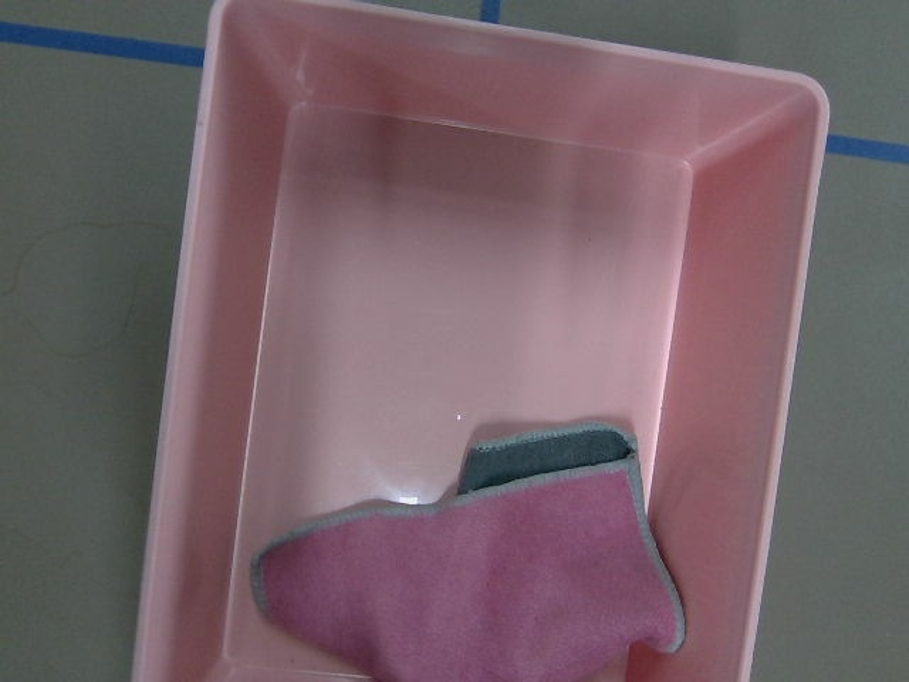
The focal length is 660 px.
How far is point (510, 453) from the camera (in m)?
0.354
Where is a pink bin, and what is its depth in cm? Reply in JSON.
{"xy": [465, 230], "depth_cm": 35.6}
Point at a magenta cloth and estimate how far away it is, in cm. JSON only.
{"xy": [531, 578], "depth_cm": 33.4}
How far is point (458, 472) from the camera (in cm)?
36.1
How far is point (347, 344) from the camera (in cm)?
35.4
